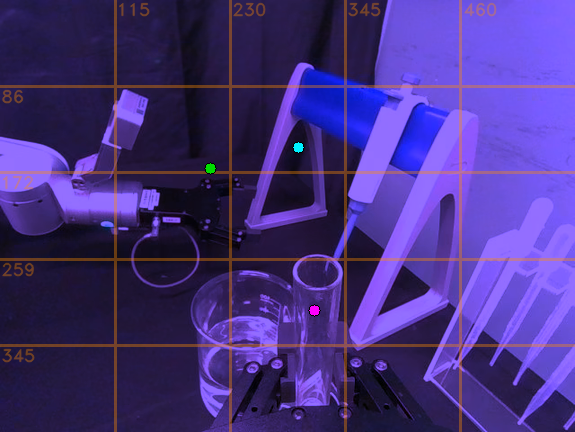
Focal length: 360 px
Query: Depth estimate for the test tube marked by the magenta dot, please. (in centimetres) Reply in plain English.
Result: The range from the camera to the test tube marked by the magenta dot is 12.7 centimetres.
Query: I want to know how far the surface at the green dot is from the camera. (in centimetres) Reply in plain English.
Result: The distance between the lens and the surface at the green dot is 84.5 centimetres.
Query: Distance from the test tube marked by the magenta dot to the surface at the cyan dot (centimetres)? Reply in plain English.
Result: Measured in 3D, the distance from the surface at the cyan dot to the test tube marked by the magenta dot is 91.5 centimetres.
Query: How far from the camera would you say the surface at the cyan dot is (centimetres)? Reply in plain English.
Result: From where the picture was taken, the surface at the cyan dot is about 101.1 centimetres away.
